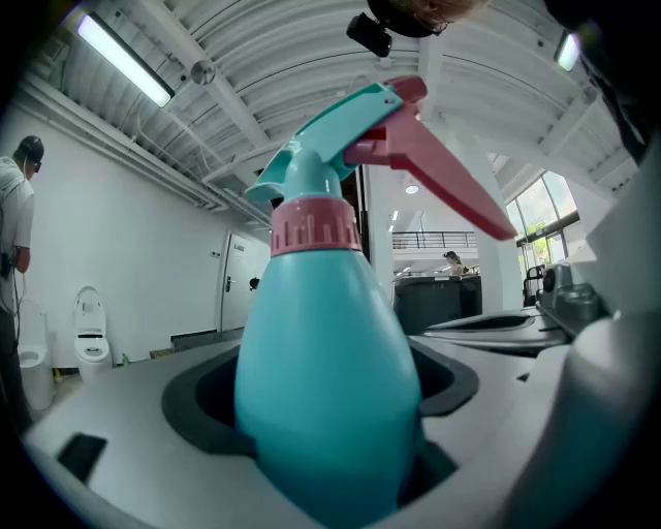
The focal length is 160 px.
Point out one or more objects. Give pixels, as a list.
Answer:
- bottle [324,373]

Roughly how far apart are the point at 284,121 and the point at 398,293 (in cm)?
208.5

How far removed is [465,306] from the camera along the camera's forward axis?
1.10 m

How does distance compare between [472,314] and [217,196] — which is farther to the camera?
[217,196]

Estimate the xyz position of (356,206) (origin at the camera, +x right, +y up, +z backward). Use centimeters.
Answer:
(35.3, 78.2, -201.7)

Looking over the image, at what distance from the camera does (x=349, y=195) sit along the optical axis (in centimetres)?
205.4

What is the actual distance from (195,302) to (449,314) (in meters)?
3.39

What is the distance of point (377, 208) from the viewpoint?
4.003 feet

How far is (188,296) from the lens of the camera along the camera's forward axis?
1.97 m

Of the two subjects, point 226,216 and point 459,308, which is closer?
point 459,308

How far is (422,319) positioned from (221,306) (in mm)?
3214

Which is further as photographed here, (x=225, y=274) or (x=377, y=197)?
(x=225, y=274)

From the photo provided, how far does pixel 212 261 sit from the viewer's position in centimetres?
245.2

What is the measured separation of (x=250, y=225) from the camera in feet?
11.10

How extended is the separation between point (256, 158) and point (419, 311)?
7.436ft

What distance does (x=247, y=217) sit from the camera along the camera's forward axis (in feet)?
10.62

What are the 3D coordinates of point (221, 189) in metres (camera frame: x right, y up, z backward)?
(-1.614, 1.102, -1.904)

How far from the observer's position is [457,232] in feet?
19.81
